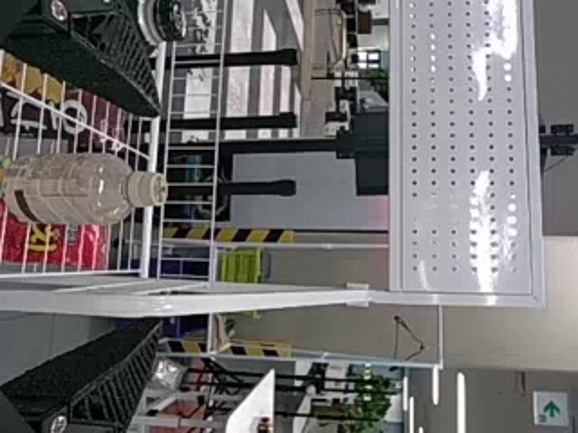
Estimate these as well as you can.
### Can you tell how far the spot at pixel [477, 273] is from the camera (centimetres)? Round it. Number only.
47

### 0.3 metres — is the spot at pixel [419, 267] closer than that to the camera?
no

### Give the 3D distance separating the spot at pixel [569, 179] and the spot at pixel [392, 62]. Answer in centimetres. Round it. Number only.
252

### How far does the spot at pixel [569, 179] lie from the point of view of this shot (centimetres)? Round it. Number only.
240

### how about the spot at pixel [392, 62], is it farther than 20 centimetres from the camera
yes

